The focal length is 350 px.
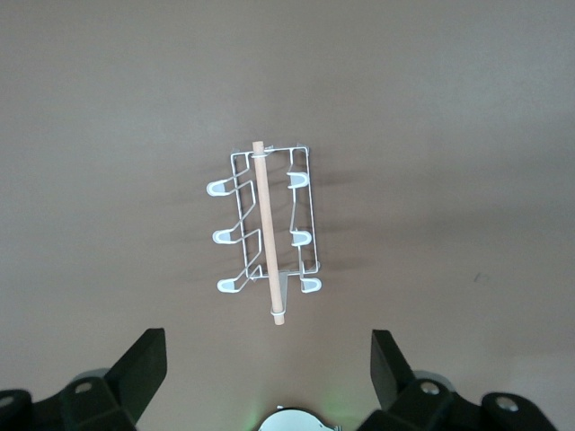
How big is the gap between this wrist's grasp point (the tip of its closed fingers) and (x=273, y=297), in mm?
309

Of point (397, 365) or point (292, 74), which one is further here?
point (292, 74)

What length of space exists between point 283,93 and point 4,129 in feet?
1.620

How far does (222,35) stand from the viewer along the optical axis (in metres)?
0.568

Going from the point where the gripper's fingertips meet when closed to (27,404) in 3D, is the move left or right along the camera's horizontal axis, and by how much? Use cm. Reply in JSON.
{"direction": "left", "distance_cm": 6.4}

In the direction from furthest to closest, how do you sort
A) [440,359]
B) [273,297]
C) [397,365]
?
[440,359], [273,297], [397,365]

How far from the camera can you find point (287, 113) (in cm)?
59.2

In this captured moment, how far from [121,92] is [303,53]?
31.5 cm

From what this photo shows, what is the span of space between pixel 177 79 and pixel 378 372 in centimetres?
58.1

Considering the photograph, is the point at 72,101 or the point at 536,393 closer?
the point at 72,101

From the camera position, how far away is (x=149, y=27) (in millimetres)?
568

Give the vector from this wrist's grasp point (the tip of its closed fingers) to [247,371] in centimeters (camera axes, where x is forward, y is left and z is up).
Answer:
(53.4, 7.6, -24.4)

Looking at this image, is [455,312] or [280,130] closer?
[280,130]

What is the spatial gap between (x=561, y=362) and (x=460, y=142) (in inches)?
19.07

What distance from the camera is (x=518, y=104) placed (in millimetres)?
579

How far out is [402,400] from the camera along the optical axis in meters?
0.104

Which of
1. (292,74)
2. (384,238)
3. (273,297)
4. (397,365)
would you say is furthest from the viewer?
(384,238)

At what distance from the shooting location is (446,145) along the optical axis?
23.49 inches

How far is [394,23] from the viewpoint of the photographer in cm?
55.8

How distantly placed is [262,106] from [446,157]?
1.081 feet

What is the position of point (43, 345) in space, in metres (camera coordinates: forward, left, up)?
(0.696, 0.498, -0.254)

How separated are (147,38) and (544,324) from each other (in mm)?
886

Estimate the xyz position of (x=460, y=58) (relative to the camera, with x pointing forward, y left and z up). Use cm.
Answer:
(56.7, -27.9, 26.4)

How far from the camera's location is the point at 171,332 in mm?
684

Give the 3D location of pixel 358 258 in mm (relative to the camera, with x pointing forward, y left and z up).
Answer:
(643, -126, -72)

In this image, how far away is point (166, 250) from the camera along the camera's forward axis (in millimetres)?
648

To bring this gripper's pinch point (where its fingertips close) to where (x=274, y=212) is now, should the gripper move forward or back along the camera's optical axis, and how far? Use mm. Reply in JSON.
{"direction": "forward", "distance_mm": 463}
